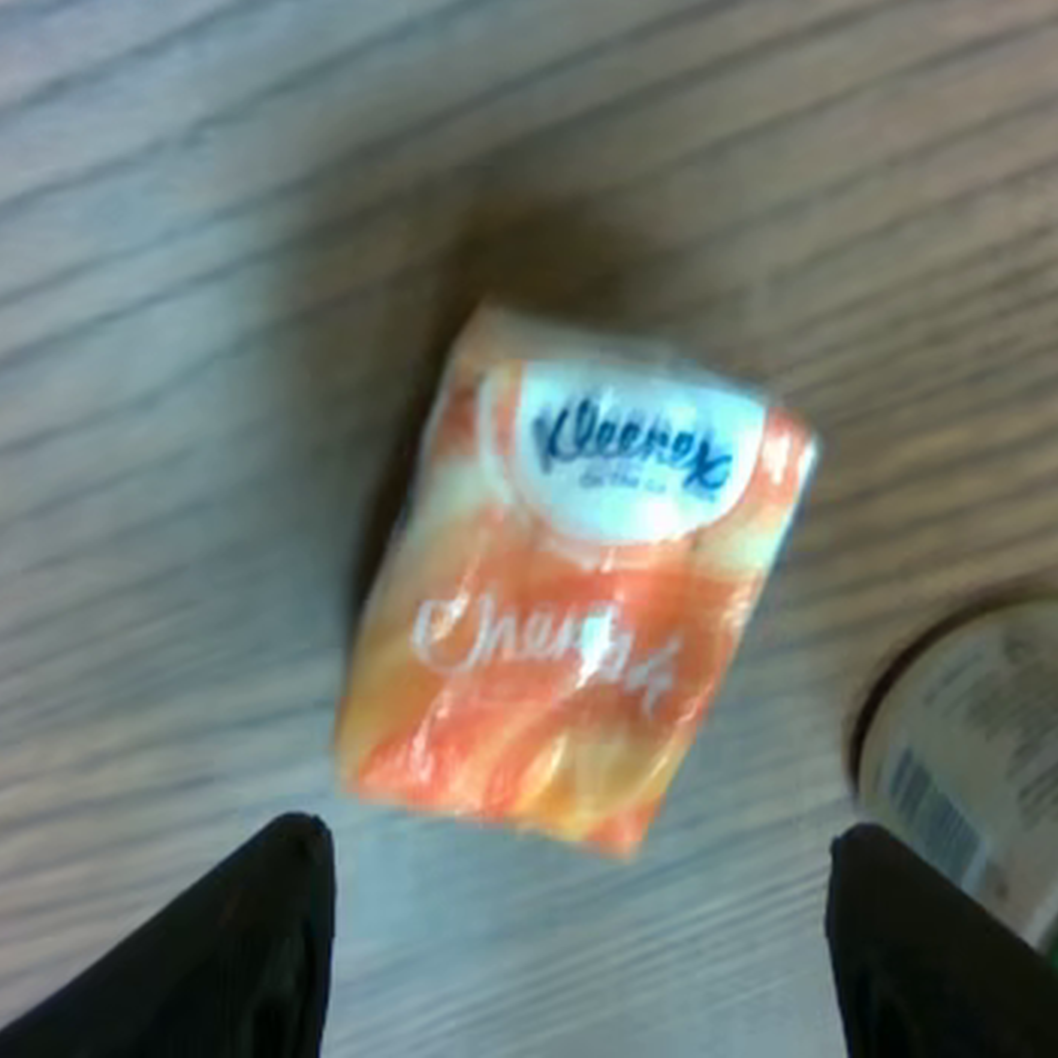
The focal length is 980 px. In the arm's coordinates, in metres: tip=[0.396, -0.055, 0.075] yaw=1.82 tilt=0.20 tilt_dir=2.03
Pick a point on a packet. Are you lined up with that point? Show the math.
Packet: pixel (616, 468)
Spot straight below the gripper: (528, 642)
Gap right in the picture: about 0.012 m
Gap up in the picture: about 0.025 m
Picture right, in the arm's axes = (cos(yaw), sin(yaw)) = (cos(1.82), sin(1.82)) = (-0.247, 0.969)
Picture up, in the arm's axes = (-sin(yaw), cos(yaw)) = (-0.969, -0.247)
Move = gap right * picture right + gap up * picture up = 0.012 * (-0.247, 0.969) + 0.025 * (-0.969, -0.247) = (-0.027, 0.005) m
New position = tip + move = (0.396, -0.055) + (-0.027, 0.005) = (0.369, -0.050) m
Distance to move = sqrt((-0.027)^2 + 0.005^2) = 0.027 m
Lined up (within 0.02 m)? 0.027 >= 0.02, so no
